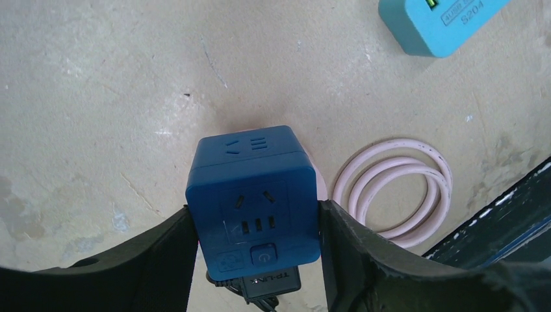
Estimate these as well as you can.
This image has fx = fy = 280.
Operator: Order the spot at pixel (438, 23) and the spot at pixel (141, 226) by distance to the camera: which is closest?
Robot: the spot at pixel (438, 23)
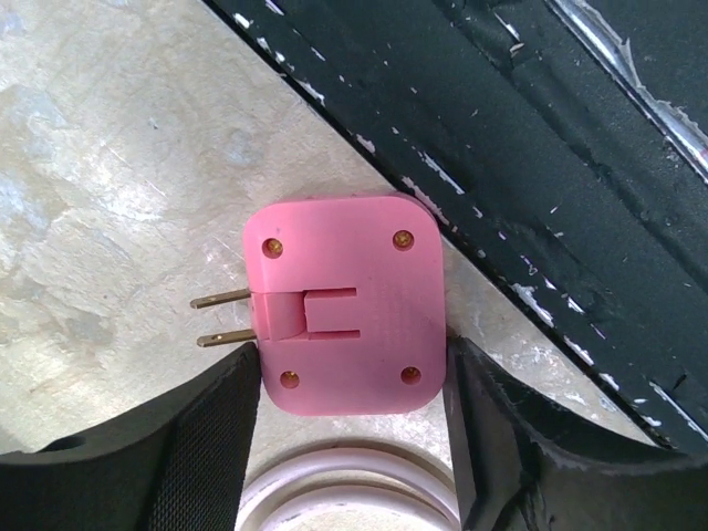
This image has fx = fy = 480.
Operator: Order the spot at pixel (90, 136) and the spot at pixel (97, 402) by distance to the camera: which is closest?
Robot: the spot at pixel (90, 136)
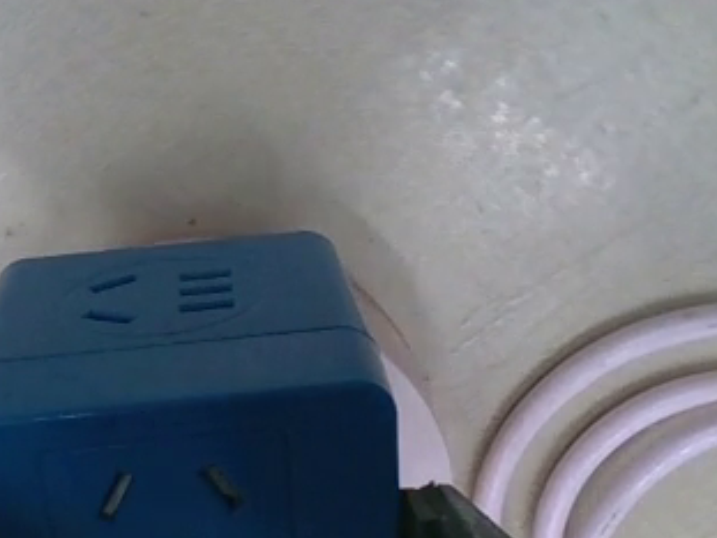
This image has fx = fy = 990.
Operator: Order the spot at pixel (14, 111) and the spot at pixel (674, 345) by distance to the camera: which is closest?
Robot: the spot at pixel (14, 111)
